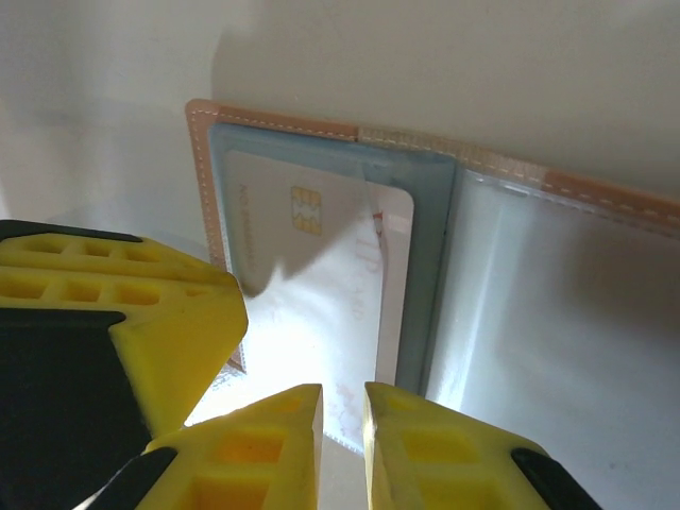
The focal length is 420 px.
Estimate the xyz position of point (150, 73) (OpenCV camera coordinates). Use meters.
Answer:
(-0.061, -0.059, 0.135)

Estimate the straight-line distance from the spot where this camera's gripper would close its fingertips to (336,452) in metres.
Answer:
0.084

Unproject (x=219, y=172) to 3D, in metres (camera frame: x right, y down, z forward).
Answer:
(-0.034, -0.024, 0.121)

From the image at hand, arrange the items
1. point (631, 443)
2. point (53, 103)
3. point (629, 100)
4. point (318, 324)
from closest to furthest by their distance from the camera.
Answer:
point (629, 100), point (631, 443), point (318, 324), point (53, 103)

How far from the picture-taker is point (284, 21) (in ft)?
0.323

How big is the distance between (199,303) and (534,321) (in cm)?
8.0

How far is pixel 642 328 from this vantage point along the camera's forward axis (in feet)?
0.258

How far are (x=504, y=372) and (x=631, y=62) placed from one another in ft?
0.225

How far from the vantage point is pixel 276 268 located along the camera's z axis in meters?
0.121

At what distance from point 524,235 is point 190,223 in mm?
119

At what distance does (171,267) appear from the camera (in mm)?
122

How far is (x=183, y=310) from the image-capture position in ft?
0.332

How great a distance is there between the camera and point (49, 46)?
16.5cm

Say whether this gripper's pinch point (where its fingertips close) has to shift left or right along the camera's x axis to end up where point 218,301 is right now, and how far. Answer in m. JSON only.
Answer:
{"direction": "left", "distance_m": 0.033}

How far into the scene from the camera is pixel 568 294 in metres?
0.084

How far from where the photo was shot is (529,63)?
7.3 cm

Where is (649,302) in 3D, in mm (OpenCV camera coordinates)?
(57, 9, 76)

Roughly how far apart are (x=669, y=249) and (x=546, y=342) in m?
0.031

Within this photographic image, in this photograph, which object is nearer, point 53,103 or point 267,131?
point 267,131

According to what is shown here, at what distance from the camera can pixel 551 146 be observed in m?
0.077

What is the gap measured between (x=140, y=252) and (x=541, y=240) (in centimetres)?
11.1

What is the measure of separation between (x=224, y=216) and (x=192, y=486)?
0.083m

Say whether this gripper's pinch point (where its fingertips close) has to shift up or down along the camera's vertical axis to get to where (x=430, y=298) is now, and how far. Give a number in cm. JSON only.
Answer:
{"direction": "up", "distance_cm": 2.3}

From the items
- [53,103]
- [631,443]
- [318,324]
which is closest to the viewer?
[631,443]

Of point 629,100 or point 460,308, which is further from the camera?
point 460,308

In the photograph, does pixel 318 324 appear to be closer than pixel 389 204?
No

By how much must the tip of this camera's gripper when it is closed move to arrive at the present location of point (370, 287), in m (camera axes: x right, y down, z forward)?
(0.007, -0.026, 0.009)
